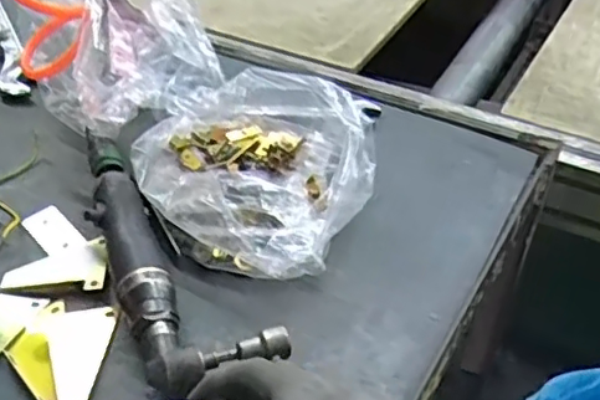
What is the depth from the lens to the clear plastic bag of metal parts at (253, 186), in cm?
56.5
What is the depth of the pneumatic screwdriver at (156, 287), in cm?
54.5
